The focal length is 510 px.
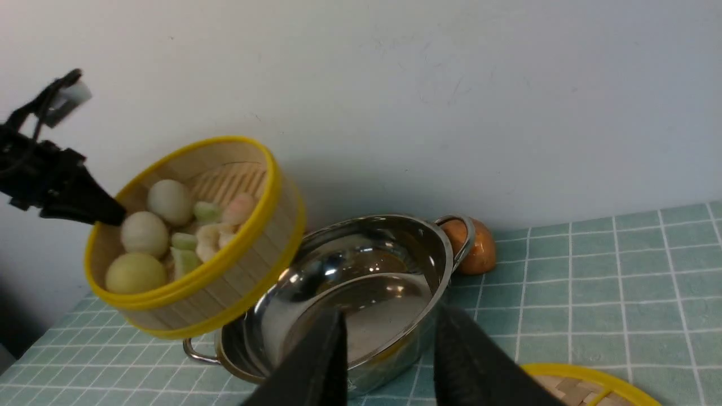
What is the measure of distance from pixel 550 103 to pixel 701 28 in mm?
151

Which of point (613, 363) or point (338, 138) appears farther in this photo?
point (338, 138)

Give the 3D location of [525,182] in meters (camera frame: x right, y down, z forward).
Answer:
(0.188, -0.036, 0.626)

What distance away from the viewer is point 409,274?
0.638 metres

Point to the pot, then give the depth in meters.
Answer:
(349, 294), 0.667 meters

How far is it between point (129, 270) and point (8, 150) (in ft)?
0.545

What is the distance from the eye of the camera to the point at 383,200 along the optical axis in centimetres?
70.2

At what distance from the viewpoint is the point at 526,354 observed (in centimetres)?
48.4

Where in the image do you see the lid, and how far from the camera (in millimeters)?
[587,383], 412 millimeters

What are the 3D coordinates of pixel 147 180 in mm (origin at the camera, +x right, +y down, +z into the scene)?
(-261, -37, 598)

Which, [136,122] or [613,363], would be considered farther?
[136,122]

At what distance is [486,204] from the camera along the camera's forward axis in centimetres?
66.0

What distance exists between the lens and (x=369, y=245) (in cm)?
67.2

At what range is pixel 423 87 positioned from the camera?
595mm

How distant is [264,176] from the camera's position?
1.796ft

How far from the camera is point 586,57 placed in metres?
0.528

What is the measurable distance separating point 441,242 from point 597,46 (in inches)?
10.06

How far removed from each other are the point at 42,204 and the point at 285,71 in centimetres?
30.4
